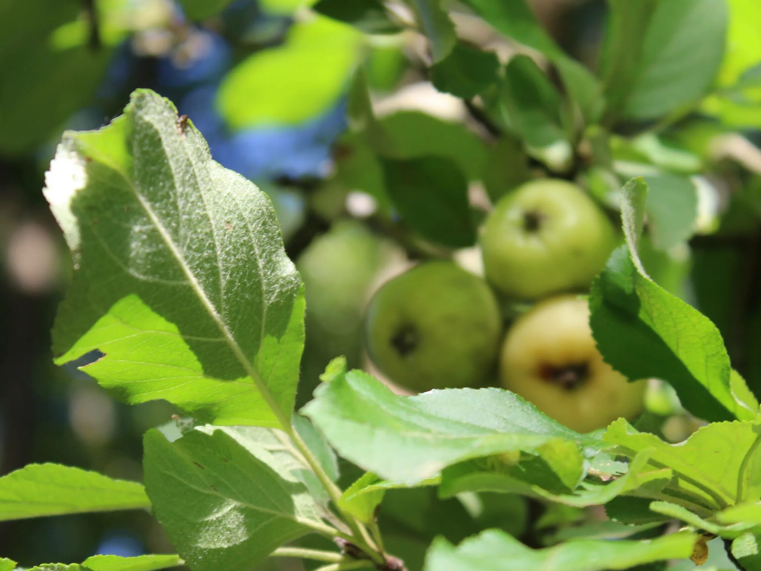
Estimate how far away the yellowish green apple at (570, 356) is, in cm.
86.1
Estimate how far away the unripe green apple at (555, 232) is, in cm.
87.7
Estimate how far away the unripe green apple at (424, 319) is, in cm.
88.4
